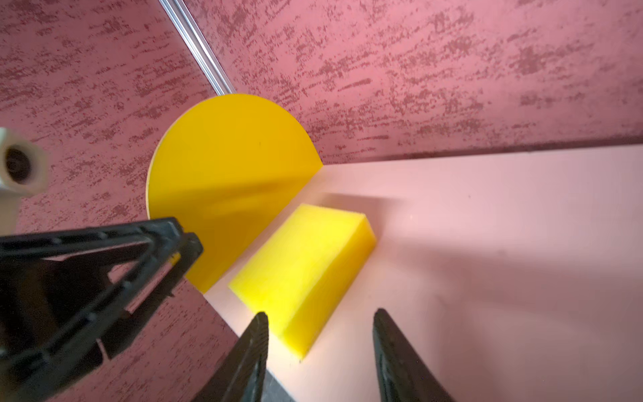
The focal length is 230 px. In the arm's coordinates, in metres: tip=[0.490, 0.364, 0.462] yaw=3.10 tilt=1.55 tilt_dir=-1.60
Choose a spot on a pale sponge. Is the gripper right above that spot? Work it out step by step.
Pale sponge: pixel (293, 282)
Going straight down, the gripper lands at: (350, 372)
Gap right in the image: about -0.020 m
Gap up in the image: about 0.038 m
Image right, in the arm's axes = (cos(yaw), sin(yaw)) = (cos(3.10), sin(3.10)) = (-0.999, 0.042)
Image up, in the arm's axes = (-sin(yaw), cos(yaw)) = (-0.042, -0.999)
Move = gap right * image right + gap up * image up = -0.020 * (-0.999, 0.042) + 0.038 * (-0.042, -0.999) = (0.018, -0.039) m
Goal = tip + move = (0.490, 0.364) + (0.018, -0.039) = (0.508, 0.325) m
Distance to move = sqrt(0.018^2 + (-0.039)^2) = 0.043 m
Lined up (within 0.02 m)? 0.043 >= 0.02, so no
